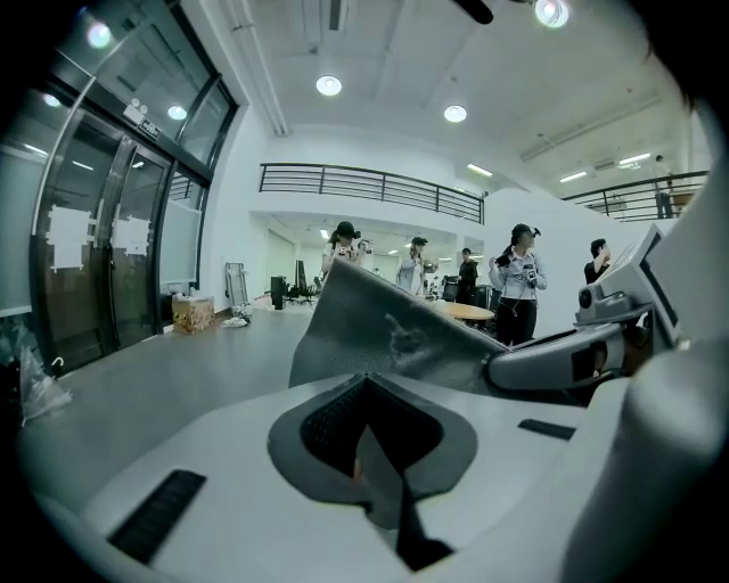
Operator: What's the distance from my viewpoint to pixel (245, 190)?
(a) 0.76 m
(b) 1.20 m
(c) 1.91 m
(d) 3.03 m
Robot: d
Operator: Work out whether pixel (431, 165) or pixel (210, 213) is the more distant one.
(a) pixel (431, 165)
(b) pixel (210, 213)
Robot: a
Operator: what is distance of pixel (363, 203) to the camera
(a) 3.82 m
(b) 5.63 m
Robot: a
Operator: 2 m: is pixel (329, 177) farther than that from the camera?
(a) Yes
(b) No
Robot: a
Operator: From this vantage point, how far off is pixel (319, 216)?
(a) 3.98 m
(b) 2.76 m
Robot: a
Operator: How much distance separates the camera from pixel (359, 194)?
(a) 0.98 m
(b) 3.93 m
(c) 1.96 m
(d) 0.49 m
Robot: b
